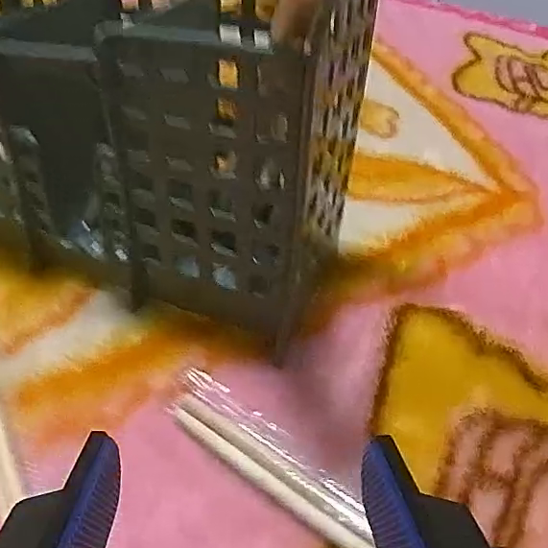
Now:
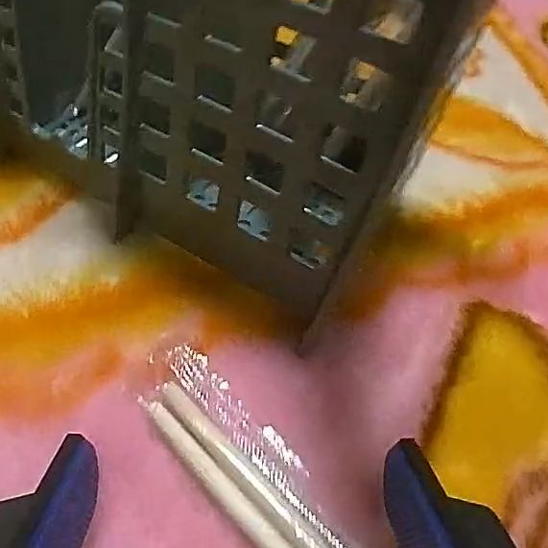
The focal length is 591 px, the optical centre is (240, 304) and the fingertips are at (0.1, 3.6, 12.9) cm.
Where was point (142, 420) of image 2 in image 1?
[171, 422]
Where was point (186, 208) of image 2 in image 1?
[178, 279]
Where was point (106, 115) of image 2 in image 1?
[111, 223]
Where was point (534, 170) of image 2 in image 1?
[447, 200]
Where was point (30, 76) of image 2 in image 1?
[52, 203]
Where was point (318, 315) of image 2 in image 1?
[280, 332]
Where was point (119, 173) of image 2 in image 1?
[128, 263]
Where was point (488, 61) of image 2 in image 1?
[404, 119]
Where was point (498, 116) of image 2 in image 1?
[414, 164]
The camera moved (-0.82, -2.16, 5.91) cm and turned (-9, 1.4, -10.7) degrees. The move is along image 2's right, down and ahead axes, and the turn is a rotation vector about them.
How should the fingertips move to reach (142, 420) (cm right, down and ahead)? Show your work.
Same point in image 1: (171, 422)
Lens distortion: small
With the camera's turn undone = (171, 422) rotated by (9, -1.4, 10.7) degrees = (146, 313)
Parallax in y = 313 - 420 = -107 px
Pixels from centre = 313 - 304 = 9 px
Depth = (focal length * move down - pixels from centre * move ahead) / parallax = (591 * (-2.16) - 9 * 5.91) / (-107) = (-1276.56 - 53.19) / (-107) = -1329.75 / (-107) = 12.4 cm
Right of the camera = (x - centre x) * depth / focal length = (142 - 240) * 12.4 / 591 = -2.1 cm
Down from the camera = (y - centre y) * depth / focal length = (420 - 304) * 12.4 / 591 = 2.4 cm
From the fingertips = (right, down, depth) - fingertips = (-2.1, 2.4, 12.4) - (0.1, 3.6, 12.9) = (-2.2, -1.2, -0.5) cm
Would closing now pinch that exact spot? maybe
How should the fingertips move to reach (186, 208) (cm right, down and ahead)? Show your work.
Same point in image 1: (178, 279)
Lens distortion: small
With the camera's turn undone = (178, 279) rotated by (9, -1.4, 10.7) degrees = (177, 172)
Parallax in y = 172 - 208 = -36 px
Pixels from centre = 172 - 304 = -132 px
Depth = (focal length * move down - pixels from centre * move ahead) / parallax = (591 * (-2.16) - (-132) * 5.91) / (-36) = (-1276.56 - (-780.12)) / (-36) = -496.44 / (-36) = 13.8 cm
Right of the camera = (x - centre x) * depth / focal length = (186 - 240) * 13.8 / 591 = -1.3 cm
Down from the camera = (y - centre y) * depth / focal length = (208 - 304) * 13.8 / 591 = -2.2 cm
From the fingertips = (right, down, depth) - fingertips = (-1.3, -2.2, 13.8) - (0.1, 3.6, 12.9) = (-1.4, -5.8, 0.9) cm
Would closing now pinch that exact spot? no
